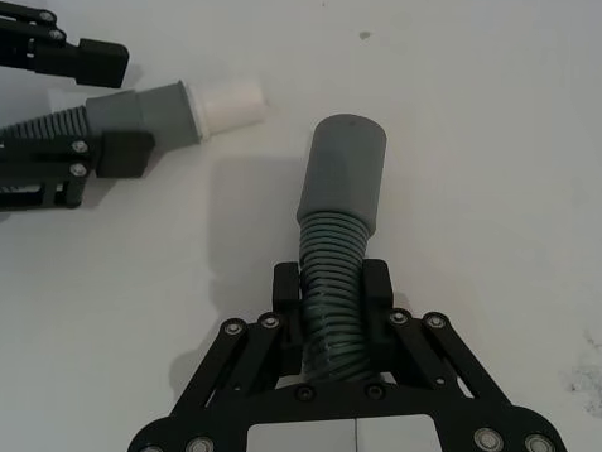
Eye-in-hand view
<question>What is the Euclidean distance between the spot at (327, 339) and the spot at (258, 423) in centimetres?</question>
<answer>5</answer>
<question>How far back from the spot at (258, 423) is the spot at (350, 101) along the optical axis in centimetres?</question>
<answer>10</answer>
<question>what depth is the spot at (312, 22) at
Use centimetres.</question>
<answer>22</answer>
